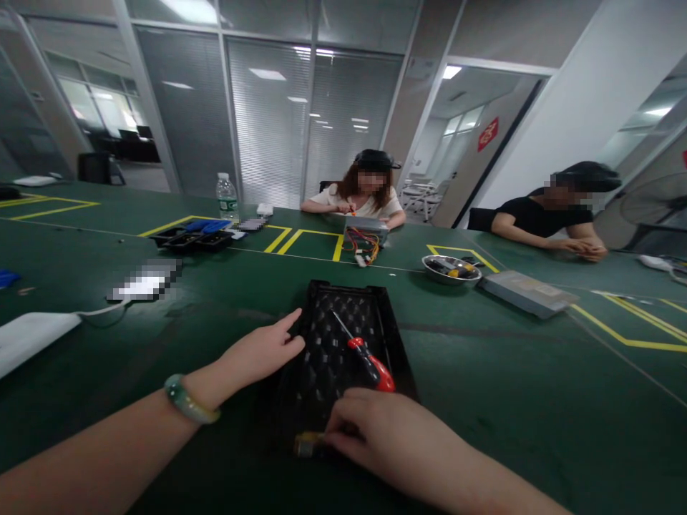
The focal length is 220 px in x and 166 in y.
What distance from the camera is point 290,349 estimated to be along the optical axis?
303mm

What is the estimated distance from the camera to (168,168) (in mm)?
3689

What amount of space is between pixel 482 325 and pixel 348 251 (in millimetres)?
455

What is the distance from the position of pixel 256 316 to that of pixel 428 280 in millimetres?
478

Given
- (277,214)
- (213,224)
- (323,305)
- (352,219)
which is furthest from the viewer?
(277,214)

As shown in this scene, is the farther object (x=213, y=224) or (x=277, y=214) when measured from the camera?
(x=277, y=214)

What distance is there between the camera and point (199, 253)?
63.8 centimetres

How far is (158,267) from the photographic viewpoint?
53.0cm

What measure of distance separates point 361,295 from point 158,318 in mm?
396

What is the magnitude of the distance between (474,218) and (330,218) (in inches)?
42.40

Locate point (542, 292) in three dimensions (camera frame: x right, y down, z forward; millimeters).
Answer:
(516, 121, 592)

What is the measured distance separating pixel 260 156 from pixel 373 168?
2.913 m

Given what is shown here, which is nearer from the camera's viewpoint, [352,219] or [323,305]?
[323,305]

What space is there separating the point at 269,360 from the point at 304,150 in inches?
127.47

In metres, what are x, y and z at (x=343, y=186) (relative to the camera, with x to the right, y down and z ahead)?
(-0.003, -0.498, 1.191)

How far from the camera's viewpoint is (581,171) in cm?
113.0

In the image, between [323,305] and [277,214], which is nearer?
[323,305]

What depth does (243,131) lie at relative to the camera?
2.893m

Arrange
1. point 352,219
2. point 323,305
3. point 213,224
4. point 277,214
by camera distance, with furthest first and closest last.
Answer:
point 277,214 → point 352,219 → point 213,224 → point 323,305

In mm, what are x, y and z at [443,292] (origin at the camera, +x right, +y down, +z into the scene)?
(265, 125, 601)

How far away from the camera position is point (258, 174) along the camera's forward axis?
3351 millimetres

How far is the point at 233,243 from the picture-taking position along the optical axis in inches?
28.36

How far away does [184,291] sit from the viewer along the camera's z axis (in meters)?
0.466
